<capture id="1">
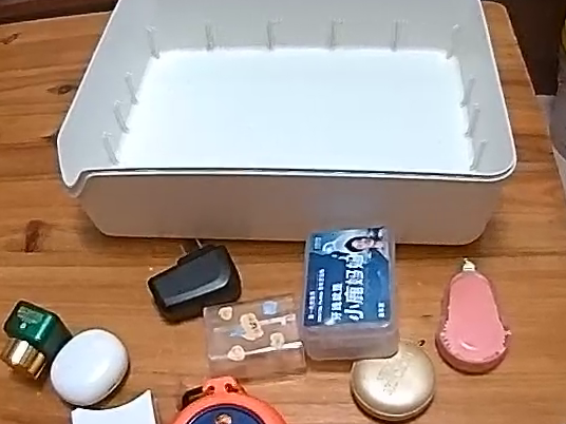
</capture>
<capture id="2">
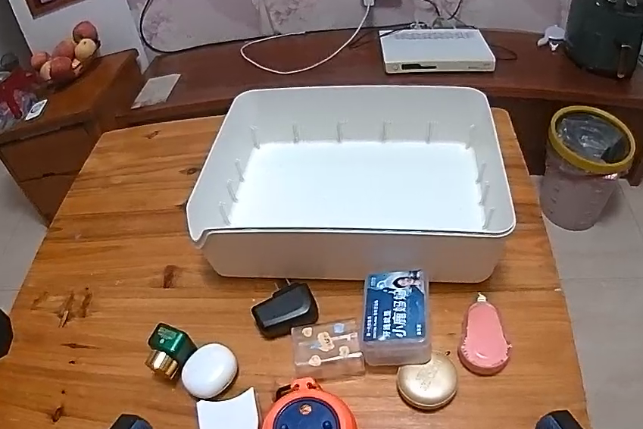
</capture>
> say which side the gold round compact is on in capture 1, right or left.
right
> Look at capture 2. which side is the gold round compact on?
right
